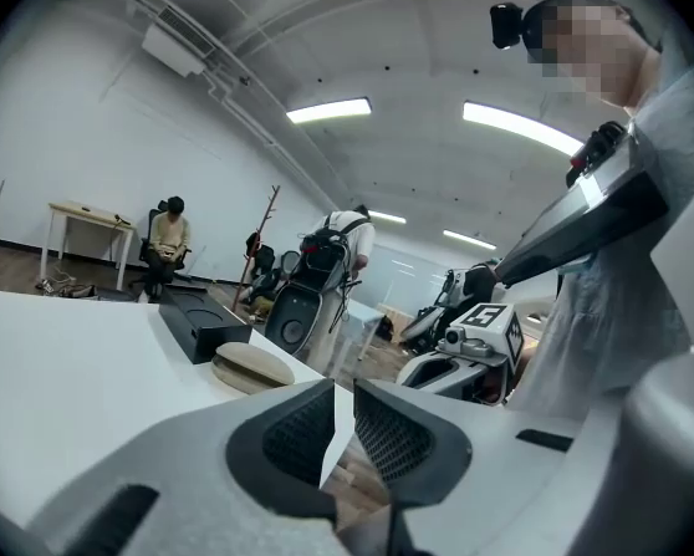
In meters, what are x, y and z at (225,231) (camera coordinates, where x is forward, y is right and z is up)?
(3.002, -2.173, 0.851)

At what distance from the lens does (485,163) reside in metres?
2.345

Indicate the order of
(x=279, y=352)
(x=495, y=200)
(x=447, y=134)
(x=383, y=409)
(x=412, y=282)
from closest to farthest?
1. (x=383, y=409)
2. (x=279, y=352)
3. (x=447, y=134)
4. (x=495, y=200)
5. (x=412, y=282)

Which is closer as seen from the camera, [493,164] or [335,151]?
[493,164]

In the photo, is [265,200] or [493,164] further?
[265,200]

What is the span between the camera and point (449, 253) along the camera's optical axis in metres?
4.529

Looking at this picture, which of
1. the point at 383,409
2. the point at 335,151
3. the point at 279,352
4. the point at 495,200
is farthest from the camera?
the point at 335,151

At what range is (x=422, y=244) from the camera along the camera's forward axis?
190.81 inches

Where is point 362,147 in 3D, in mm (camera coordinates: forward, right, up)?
(3254, 307, 2532)

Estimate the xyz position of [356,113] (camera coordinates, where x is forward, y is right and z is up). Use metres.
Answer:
(1.716, 0.110, 1.815)

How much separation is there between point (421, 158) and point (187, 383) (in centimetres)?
392.0

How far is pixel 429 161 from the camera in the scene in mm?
2931

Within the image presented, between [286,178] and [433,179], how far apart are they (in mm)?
3053

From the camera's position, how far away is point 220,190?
2676 mm

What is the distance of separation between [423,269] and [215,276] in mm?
4709

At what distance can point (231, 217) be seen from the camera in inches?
118.81

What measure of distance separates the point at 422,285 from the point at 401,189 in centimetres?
242.7

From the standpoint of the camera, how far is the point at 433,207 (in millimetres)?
4395

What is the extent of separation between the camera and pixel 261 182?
10.784 ft

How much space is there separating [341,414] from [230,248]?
3674 mm

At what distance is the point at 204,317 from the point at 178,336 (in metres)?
0.073

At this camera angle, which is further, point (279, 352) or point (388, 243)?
point (388, 243)

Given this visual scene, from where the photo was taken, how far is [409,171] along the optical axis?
135.34 inches
